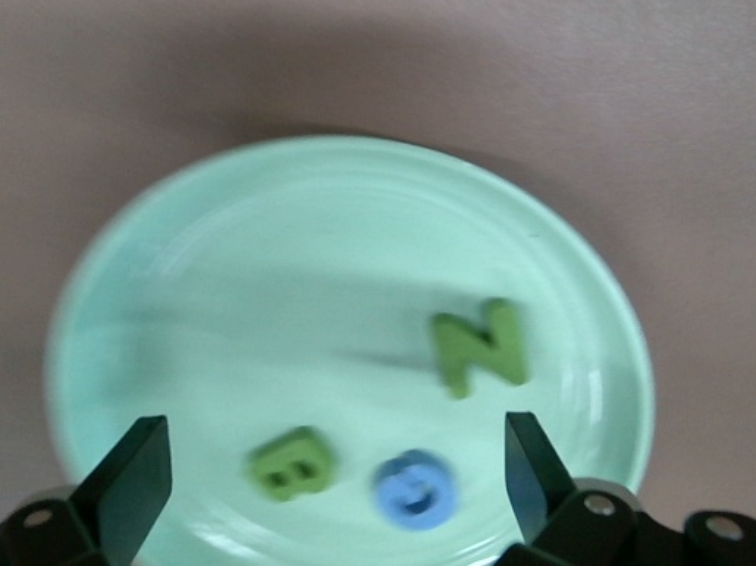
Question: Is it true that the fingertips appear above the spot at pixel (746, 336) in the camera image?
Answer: no

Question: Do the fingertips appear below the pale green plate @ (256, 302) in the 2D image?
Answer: yes

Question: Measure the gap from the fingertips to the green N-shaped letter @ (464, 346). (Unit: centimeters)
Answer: ~5.3 centimeters

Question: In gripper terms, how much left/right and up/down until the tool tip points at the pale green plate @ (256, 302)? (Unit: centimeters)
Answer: 3.1 centimeters to the left and 2.5 centimeters up

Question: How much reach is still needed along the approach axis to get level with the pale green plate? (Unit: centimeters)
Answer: ~4.0 centimeters

